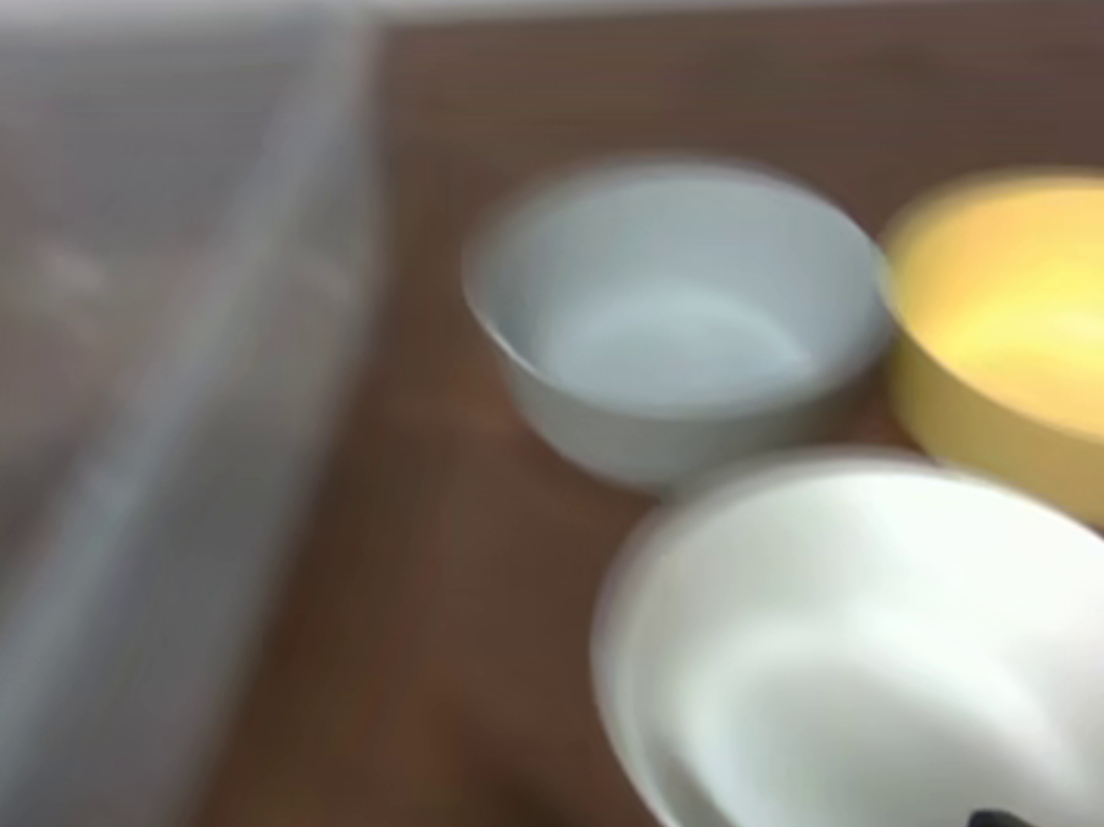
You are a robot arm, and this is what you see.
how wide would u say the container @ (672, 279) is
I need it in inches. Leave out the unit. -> 4.6
